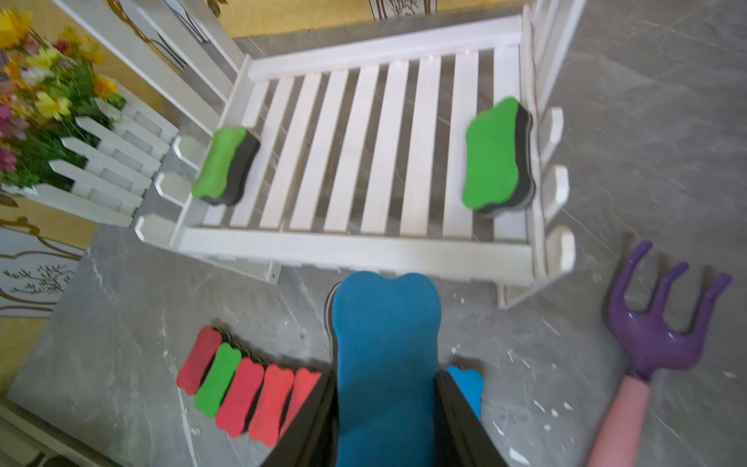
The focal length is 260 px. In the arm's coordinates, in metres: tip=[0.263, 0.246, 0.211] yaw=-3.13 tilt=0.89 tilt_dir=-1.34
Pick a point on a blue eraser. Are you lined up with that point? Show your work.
Blue eraser: pixel (386, 364)
Where the gripper would land, going straight down: (383, 384)
Gap right in the picture ≈ 0.004 m
Gap up in the picture ≈ 0.006 m
Picture right, in the arm's axes = (cos(yaw), sin(yaw)) = (cos(-3.13), sin(-3.13)) = (-1.000, -0.012)
Picture up, in the arm's axes = (-sin(yaw), cos(yaw)) = (0.012, -1.000)
Move = gap right × picture right + gap up × picture up = 0.004 × (-1.000, -0.012) + 0.006 × (0.012, -1.000) = (-0.004, -0.006) m
Goal = tip + move = (0.263, 0.246) + (-0.004, -0.006) = (0.259, 0.240) m
Length of the move = √((-0.004)² + (-0.006)²) = 0.007 m
Lined up (within 0.02 m)? 0.007 < 0.02, so yes
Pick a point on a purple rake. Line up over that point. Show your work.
Purple rake: pixel (659, 325)
Where the gripper would land, going straight down: (383, 384)
Gap right in the picture ≈ 0.207 m
Gap up in the picture ≈ 0.034 m
Picture right, in the arm's axes = (cos(yaw), sin(yaw)) = (cos(-3.13), sin(-3.13)) = (-1.000, -0.012)
Picture up, in the arm's axes = (-sin(yaw), cos(yaw)) = (0.012, -1.000)
Move = gap right × picture right + gap up × picture up = 0.207 × (-1.000, -0.012) + 0.034 × (0.012, -1.000) = (-0.207, -0.036) m
Goal = tip + move = (0.263, 0.246) + (-0.207, -0.036) = (0.056, 0.210) m
Length of the move = √((-0.207)² + (-0.036)²) = 0.210 m
Already lined up (within 0.02 m)? 0.210 ≥ 0.02, so no
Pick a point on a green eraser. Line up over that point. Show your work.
Green eraser: pixel (223, 164)
Where the gripper would land, going straight down: (383, 384)
Gap right in the picture ≈ -0.160 m
Gap up in the picture ≈ 0.154 m
Picture right, in the arm's axes = (cos(yaw), sin(yaw)) = (cos(-3.13), sin(-3.13)) = (-1.000, -0.012)
Picture up, in the arm's axes = (-sin(yaw), cos(yaw)) = (0.012, -1.000)
Move = gap right × picture right + gap up × picture up = -0.160 × (-1.000, -0.012) + 0.154 × (0.012, -1.000) = (0.162, -0.152) m
Goal = tip + move = (0.263, 0.246) + (0.162, -0.152) = (0.425, 0.094) m
Length of the move = √(0.162² + (-0.152)²) = 0.222 m
Already lined up (within 0.02 m)? 0.222 ≥ 0.02, so no
